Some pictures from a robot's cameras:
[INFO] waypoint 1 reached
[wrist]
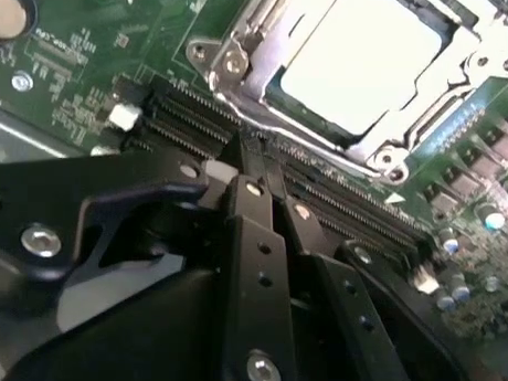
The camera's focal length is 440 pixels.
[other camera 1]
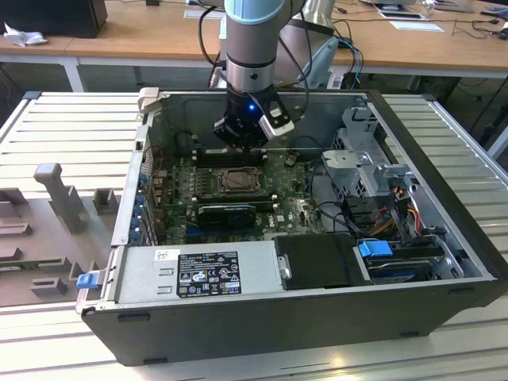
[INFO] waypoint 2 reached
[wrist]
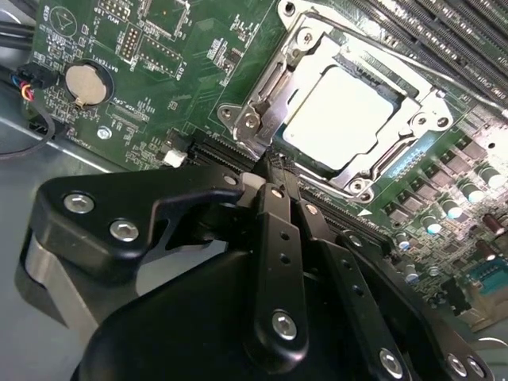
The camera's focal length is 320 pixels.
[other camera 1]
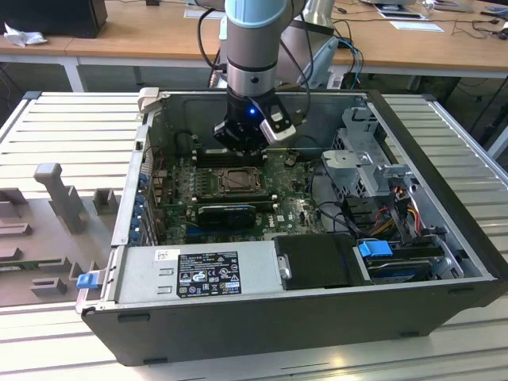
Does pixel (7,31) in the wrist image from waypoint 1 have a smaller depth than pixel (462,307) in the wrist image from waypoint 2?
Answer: yes
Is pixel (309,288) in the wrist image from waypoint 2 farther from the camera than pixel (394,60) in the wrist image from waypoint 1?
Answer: no
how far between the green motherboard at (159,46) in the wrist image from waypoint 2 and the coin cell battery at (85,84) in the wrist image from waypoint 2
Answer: roughly 4.1 cm
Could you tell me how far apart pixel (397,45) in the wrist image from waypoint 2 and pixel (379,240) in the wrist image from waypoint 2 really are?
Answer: roughly 11.4 cm
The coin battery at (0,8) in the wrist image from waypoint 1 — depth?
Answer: roughly 13.9 cm
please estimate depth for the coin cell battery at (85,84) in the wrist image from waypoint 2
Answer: roughly 15.2 cm
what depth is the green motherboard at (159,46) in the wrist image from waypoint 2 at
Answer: roughly 14.6 cm
